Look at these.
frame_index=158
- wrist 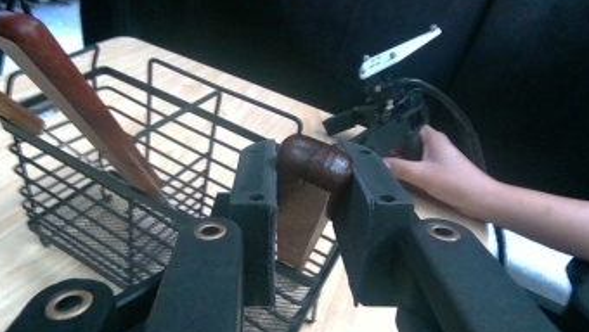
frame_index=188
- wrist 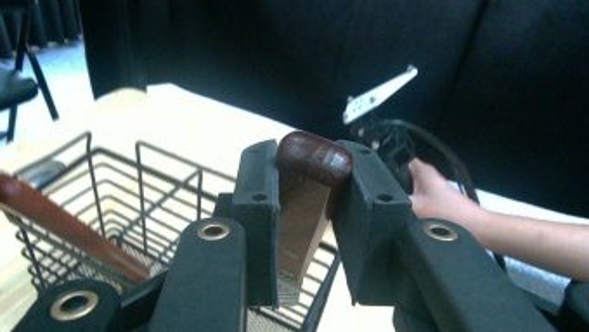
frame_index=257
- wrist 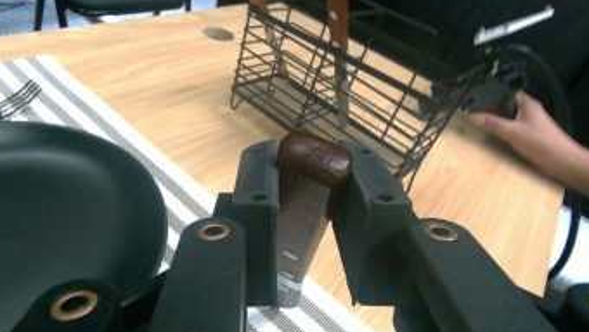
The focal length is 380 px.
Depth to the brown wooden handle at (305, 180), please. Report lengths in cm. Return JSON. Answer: {"estimate_cm": 9}
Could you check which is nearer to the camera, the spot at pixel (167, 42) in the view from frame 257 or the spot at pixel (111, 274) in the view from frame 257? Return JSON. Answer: {"estimate": "spot at pixel (111, 274) in the view from frame 257"}
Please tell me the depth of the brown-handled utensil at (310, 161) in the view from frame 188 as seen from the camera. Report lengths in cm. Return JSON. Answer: {"estimate_cm": 9}
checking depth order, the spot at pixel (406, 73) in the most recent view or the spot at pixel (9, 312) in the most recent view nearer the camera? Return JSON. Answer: {"estimate": "spot at pixel (9, 312) in the most recent view"}
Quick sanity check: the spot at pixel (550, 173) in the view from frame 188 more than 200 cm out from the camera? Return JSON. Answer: {"estimate": false}
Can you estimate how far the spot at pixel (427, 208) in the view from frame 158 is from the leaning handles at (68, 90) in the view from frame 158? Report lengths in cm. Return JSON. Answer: {"estimate_cm": 39}
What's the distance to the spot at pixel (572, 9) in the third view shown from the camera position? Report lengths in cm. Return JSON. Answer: {"estimate_cm": 111}
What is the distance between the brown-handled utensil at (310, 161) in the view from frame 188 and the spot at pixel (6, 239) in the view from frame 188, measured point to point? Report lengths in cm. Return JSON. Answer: {"estimate_cm": 39}
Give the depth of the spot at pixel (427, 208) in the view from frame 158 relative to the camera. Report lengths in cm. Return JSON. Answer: {"estimate_cm": 43}
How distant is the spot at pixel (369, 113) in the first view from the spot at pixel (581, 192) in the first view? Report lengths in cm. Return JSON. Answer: {"estimate_cm": 104}
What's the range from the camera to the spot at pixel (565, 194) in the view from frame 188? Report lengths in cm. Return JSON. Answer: {"estimate_cm": 118}
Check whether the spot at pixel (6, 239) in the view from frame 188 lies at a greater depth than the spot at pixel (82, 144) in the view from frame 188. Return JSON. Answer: {"estimate": false}
